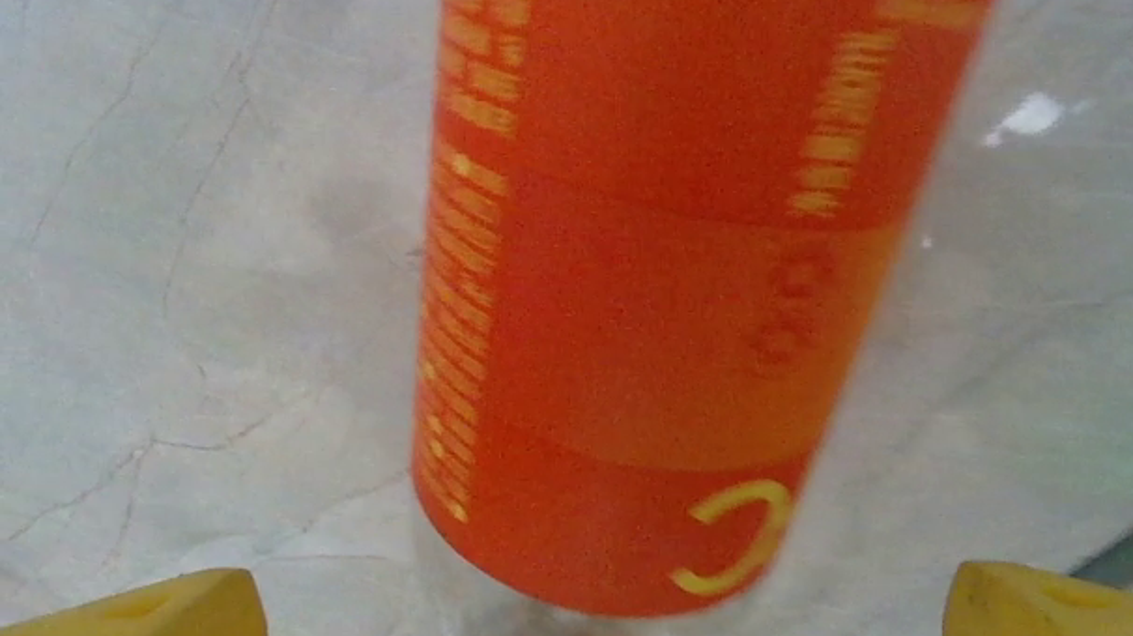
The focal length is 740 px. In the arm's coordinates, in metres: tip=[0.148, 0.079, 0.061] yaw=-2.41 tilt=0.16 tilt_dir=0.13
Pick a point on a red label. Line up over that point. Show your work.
Red label: at (696, 94)
Where the gripper would land: (601, 603)
Error right in the picture ≈ 0.009 m
Error up in the picture ≈ 0.063 m
Picture right, in the arm's axes = (cos(yaw), sin(yaw)) = (cos(-2.41), sin(-2.41)) = (-0.744, -0.668)
Picture up, in the arm's axes = (-sin(yaw), cos(yaw)) = (0.668, -0.744)
Move = error right × picture right + error up × picture up = 0.009 × (-0.744, -0.668) + 0.063 × (0.668, -0.744) = (0.035, -0.053) m
Goal = tip + move = (0.148, 0.079) + (0.035, -0.053) = (0.183, 0.026) m
Length of the move = √(0.035² + (-0.053)²) = 0.064 m
Lined up before the move (within 0.02 m)? 0.064 ≥ 0.02, so no
